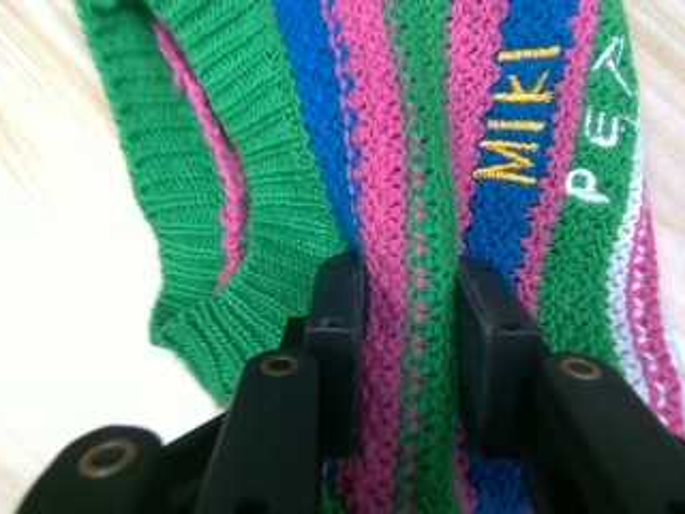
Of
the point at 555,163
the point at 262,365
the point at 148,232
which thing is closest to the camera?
the point at 262,365

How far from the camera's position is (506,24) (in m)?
0.09

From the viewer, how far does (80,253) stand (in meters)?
0.12

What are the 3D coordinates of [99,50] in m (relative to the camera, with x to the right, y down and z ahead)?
(-0.053, -0.045, 0.102)

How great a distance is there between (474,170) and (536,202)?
0.045ft

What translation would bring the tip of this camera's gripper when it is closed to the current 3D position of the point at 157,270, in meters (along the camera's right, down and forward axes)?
(-0.057, -0.003, 0.003)

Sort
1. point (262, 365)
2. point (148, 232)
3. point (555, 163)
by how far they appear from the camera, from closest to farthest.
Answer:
point (262, 365) → point (555, 163) → point (148, 232)

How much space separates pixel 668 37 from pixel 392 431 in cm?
12.7

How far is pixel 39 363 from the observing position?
12.0 centimetres

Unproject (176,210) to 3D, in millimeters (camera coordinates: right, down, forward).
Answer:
(-35, -10, 99)

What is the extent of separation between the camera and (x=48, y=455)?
11.8 cm

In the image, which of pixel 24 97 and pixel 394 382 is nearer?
pixel 394 382

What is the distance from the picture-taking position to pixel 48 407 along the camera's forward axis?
11.9 cm

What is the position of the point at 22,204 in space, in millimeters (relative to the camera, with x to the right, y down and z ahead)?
(-85, -14, 126)

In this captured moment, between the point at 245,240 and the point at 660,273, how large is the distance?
10.2cm

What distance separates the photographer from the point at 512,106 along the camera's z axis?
9.0cm

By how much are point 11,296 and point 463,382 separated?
0.380 ft

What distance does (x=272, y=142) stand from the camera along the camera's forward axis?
0.303ft

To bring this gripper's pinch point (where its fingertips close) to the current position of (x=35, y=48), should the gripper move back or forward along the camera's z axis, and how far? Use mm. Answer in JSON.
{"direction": "forward", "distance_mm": 19}

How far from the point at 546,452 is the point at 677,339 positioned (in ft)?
0.24

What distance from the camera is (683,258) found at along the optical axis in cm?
11.6

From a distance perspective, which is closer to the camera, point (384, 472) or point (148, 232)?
point (384, 472)

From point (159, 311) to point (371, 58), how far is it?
0.07 metres

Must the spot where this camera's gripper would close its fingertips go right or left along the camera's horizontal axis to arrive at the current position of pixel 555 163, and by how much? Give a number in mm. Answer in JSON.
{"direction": "right", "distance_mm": 30}

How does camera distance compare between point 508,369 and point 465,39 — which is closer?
point 508,369

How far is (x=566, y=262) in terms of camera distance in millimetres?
91

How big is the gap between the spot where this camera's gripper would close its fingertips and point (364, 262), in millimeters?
28
